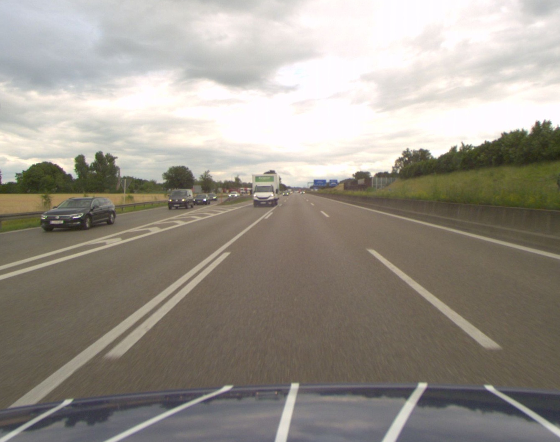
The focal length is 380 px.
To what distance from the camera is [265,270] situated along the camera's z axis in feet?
26.3

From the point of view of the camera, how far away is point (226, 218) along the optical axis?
2354cm

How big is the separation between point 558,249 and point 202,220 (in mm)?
17618

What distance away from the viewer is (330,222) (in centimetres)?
1891

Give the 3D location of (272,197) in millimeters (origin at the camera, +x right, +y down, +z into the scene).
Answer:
(-670, -2335, 36870)

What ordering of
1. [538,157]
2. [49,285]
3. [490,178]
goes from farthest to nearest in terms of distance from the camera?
[490,178] → [538,157] → [49,285]

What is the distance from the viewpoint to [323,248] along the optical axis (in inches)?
420

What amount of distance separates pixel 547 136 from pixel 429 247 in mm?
66364

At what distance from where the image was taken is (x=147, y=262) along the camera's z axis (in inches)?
373

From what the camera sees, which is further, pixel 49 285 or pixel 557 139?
pixel 557 139

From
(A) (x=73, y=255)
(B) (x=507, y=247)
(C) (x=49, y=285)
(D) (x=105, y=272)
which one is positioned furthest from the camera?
(A) (x=73, y=255)

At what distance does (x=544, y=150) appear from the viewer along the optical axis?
59.3 m

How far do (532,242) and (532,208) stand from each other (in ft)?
3.61

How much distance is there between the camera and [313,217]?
22252 mm

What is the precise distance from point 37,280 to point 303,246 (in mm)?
6523

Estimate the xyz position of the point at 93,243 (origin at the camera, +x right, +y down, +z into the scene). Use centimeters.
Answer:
(-639, 72, 1343)

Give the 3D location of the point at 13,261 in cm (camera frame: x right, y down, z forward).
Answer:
(-691, 100, 1026)

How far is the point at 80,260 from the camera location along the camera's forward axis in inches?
393

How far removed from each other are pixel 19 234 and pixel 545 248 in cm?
1971

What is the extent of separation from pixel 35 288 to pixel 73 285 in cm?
68

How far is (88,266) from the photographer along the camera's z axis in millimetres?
9113

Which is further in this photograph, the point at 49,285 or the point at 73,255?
the point at 73,255

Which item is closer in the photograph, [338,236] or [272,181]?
[338,236]
